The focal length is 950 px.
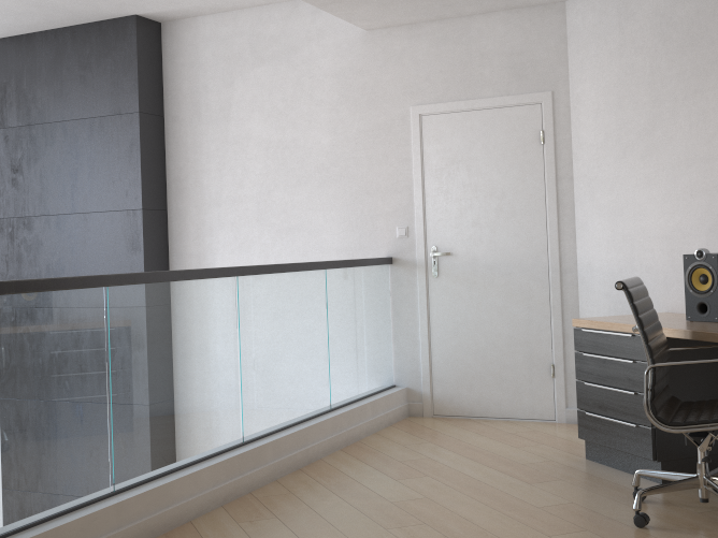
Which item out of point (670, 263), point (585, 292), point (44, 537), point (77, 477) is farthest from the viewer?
point (585, 292)

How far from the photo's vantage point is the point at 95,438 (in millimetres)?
3808

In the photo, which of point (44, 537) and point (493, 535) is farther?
point (493, 535)

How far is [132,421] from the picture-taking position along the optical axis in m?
4.03

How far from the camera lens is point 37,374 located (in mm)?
3517

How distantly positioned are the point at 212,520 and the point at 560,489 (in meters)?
1.63

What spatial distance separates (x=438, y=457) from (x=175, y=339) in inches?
68.9

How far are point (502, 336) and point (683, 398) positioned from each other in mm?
1823

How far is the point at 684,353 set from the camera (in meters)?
4.62

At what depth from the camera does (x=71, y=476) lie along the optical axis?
3.68 metres

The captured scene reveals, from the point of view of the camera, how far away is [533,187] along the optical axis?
20.4 feet

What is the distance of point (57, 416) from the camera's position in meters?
3.61

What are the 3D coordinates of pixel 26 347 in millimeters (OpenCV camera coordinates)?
(-1216, 286, 3470)

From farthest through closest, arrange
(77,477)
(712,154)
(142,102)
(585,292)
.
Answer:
(142,102) > (585,292) > (712,154) > (77,477)

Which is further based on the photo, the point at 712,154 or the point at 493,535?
the point at 712,154

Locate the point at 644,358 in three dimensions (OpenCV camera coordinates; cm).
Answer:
(135, 42, 458)

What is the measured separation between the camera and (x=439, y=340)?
6.51 metres

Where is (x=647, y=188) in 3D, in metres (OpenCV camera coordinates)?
(1.63, -0.46, 5.42)

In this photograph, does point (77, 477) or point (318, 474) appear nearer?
point (77, 477)

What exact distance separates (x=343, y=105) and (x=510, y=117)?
1.22m

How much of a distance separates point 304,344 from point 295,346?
12cm

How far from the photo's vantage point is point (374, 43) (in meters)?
6.63

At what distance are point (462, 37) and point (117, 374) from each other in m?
3.57
